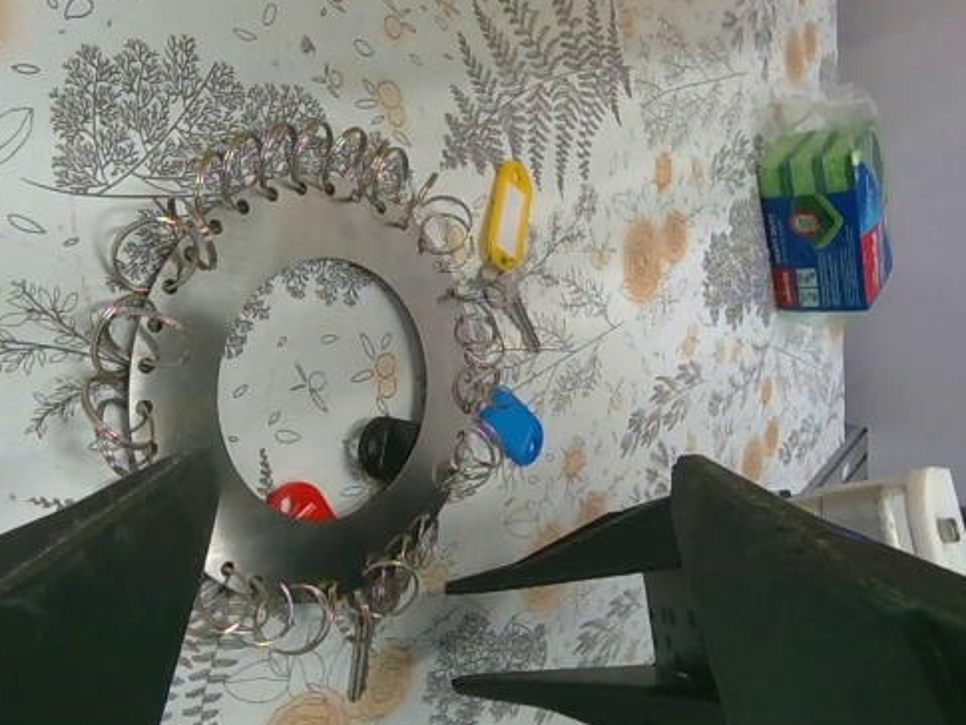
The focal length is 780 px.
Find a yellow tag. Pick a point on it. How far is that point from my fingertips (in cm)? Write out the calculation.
Where the fingertips would meet: at (441, 470), depth ≈ 14.9 cm
Yellow tag: at (514, 194), depth ≈ 33.1 cm
Forward = object depth − fingertip depth = 33.1 − 14.9 = 18.2 cm
Right of the fingertips ≈ 2.9 cm
Down from the fingertips ≈ -9.5 cm
Straight-line distance = √(forward² + right² + down²) = √(18.2² + 2.9² + (-9.5)²) = 20.7 cm
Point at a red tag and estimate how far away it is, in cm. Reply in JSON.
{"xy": [297, 498], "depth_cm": 25.2}
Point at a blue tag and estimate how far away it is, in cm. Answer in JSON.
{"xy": [514, 423], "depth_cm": 33.1}
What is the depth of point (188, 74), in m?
0.218
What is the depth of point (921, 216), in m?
0.684
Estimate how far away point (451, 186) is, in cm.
30.3
